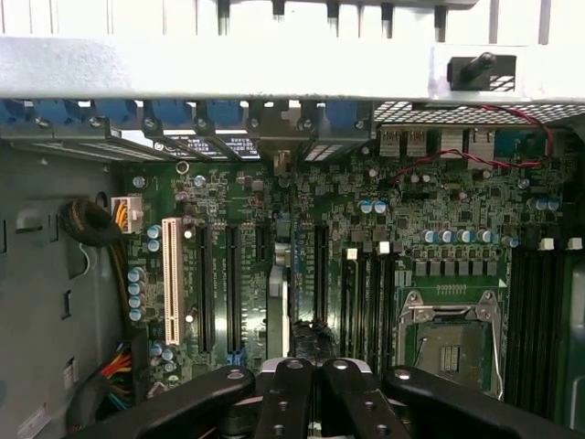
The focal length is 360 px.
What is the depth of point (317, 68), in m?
0.10
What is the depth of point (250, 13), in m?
0.26
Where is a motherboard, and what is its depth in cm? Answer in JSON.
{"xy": [375, 251], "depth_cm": 25.2}
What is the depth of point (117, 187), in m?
0.25
